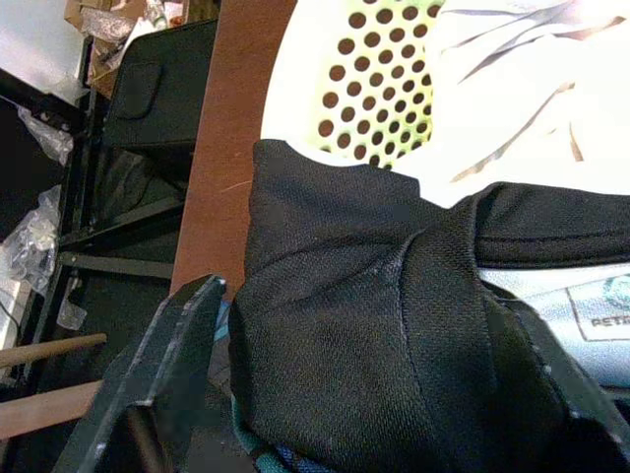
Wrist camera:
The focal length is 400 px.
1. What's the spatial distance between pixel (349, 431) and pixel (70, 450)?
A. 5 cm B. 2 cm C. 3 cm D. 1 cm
A
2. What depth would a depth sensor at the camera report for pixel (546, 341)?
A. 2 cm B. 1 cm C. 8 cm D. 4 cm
C
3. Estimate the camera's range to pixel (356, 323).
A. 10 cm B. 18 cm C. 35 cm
A
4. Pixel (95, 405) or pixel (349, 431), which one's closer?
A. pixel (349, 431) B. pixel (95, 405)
B
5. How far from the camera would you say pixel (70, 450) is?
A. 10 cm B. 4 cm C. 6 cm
C
